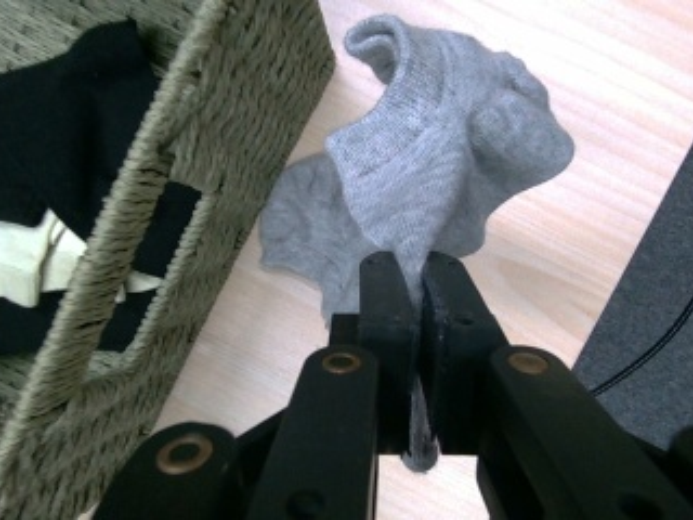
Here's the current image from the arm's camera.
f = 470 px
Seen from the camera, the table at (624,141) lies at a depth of 230 millimeters.
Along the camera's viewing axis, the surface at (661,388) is 850 millimeters out.
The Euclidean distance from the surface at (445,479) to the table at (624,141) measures 198 millimeters.
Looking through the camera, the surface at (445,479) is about 249 millimeters away.
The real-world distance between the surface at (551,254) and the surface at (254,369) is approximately 168 millimeters.
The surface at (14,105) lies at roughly 227 millimeters from the camera.
